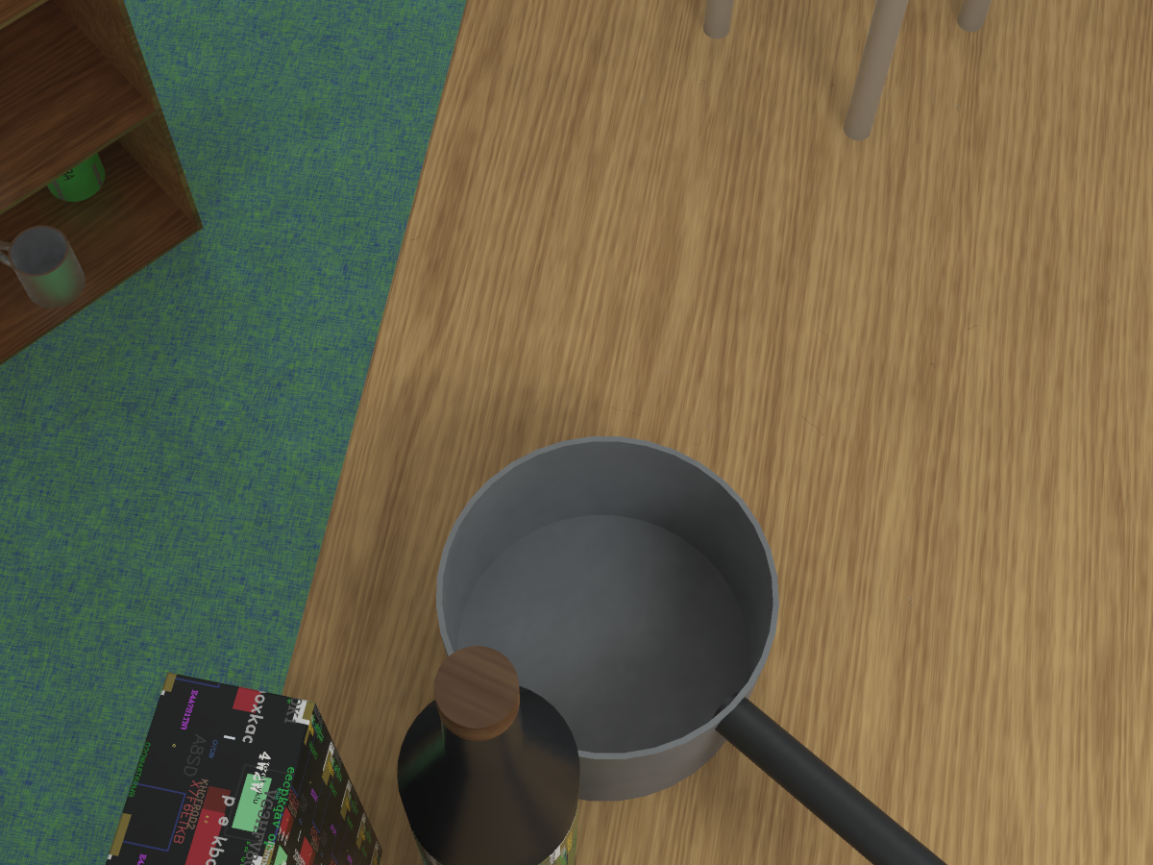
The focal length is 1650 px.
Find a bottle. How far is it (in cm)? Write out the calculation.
Pixel: (489, 770)
Edges: (399, 755), (577, 755)
Size in pixels = 577 − 399 = 178 px
True size ≈ 7.3 cm
Distance from the camera = focal length × true size / size in pixels = 1650 × 7.3 / 178 = 67.7 cm
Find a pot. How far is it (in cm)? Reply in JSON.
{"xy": [640, 623], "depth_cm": 90.5}
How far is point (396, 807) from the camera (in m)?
0.864
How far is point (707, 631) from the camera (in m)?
0.904
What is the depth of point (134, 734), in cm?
180.8
